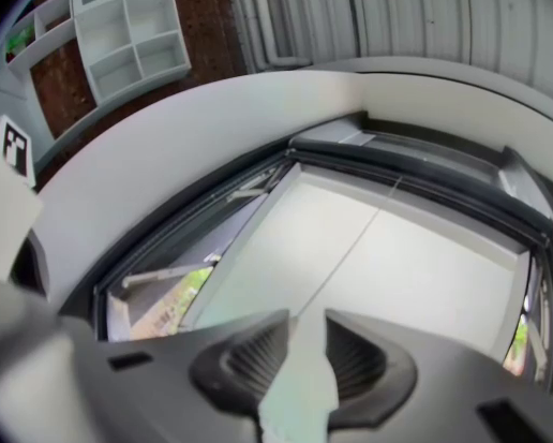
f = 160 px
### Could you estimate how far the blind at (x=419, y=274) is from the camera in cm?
The distance between the camera and the blind at (x=419, y=274) comes out to 27.4 cm.

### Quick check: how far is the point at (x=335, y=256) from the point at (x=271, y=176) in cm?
The vector from the point at (x=335, y=256) to the point at (x=271, y=176) has a length of 35.5 cm.

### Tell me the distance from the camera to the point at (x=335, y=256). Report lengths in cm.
Looking through the camera, the point at (x=335, y=256) is about 40.4 cm away.

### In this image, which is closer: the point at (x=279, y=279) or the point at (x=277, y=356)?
In the depth comparison of the point at (x=279, y=279) and the point at (x=277, y=356), the closer one is the point at (x=277, y=356).

